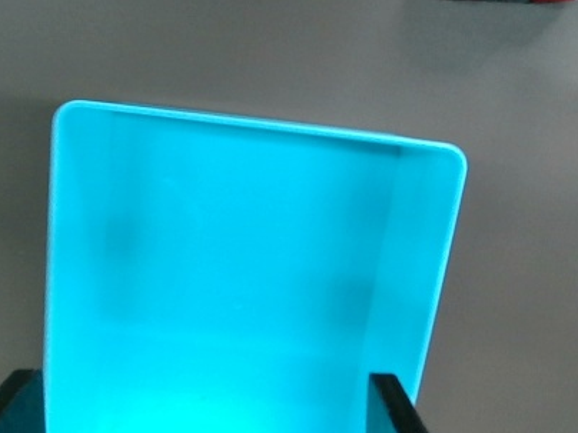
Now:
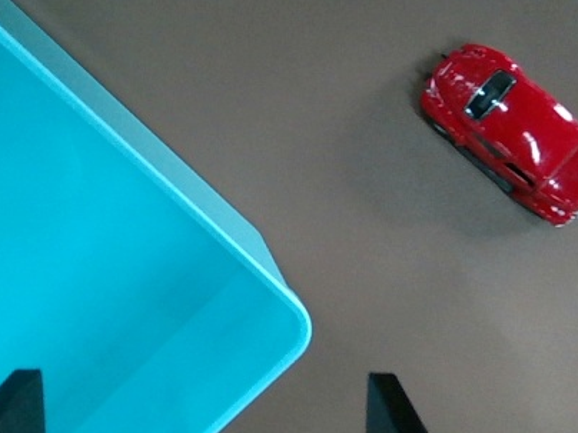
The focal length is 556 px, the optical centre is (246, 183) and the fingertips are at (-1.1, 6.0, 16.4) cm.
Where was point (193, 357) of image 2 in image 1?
[407, 226]
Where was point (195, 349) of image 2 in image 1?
[403, 222]
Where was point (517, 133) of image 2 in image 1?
out of view
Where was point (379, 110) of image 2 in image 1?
[413, 13]
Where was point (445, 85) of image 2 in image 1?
out of view
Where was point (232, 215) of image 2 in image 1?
[372, 133]
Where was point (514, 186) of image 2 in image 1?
out of view
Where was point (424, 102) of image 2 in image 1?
out of view
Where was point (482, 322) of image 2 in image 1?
[573, 90]
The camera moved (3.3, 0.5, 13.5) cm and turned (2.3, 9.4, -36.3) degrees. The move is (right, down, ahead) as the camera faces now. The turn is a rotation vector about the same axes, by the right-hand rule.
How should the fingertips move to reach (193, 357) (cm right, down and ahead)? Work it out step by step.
Same point in image 1: (407, 226)
Lens distortion: small
With the camera's turn undone = (407, 226) rotated by (-2.3, -9.4, 36.3) degrees = (257, 303)
Shift in x = 257 − 193 = 64 px
Pixels from centre = 257 − 246 = 11 px
Depth = (focal length × move right − pixels from centre × move ahead) / shift = (556 × 3.3 − 11 × 13.5) / 64 = (1834.8 − 148.5) / 64 = 1686.3 / 64 = 26.3 cm
Right of the camera = (x − centre x) × depth / focal length = (193 − 246) × 26.3 / 556 = -2.5 cm
Down from the camera = (y − centre y) × depth / focal length = (357 − 183) × 26.3 / 556 = 8.2 cm
Offset = (right, down, depth) − fingertips = (-2.5, 8.2, 26.3) − (-1.1, 6.0, 16.4) = (-1.4, 2.2, 9.9) cm
Between the fingers? no
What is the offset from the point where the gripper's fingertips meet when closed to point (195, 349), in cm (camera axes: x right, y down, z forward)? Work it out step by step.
Same point in image 1: (403, 222)
Lens distortion: small
With the camera's turn undone = (403, 222) rotated by (-2.3, -9.4, 36.3) degrees = (256, 298)
Shift in x = 256 − 195 = 61 px
Pixels from centre = 256 − 246 = 10 px
Depth = (focal length × move right − pixels from centre × move ahead) / shift = (556 × 3.3 − 10 × 13.5) / 61 = (1834.8 − 135) / 61 = 1699.8 / 61 = 27.9 cm
Right of the camera = (x − centre x) × depth / focal length = (195 − 246) × 27.9 / 556 = -2.6 cm
Down from the camera = (y − centre y) × depth / focal length = (349 − 183) × 27.9 / 556 = 8.3 cm
Offset = (right, down, depth) − fingertips = (-2.6, 8.3, 27.9) − (-1.1, 6.0, 16.4) = (-1.5, 2.3, 11.5) cm
Between the fingers? no
